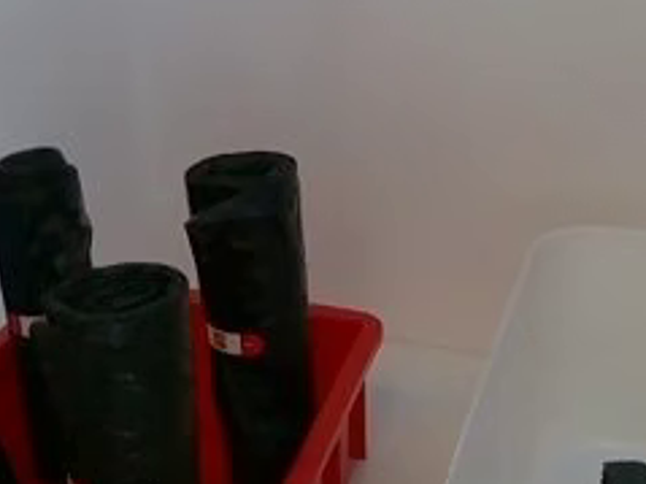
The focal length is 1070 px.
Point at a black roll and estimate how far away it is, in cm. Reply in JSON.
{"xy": [244, 196], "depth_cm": 42.7}
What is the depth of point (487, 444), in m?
0.39
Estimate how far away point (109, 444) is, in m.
0.34
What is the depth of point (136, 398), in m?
0.34
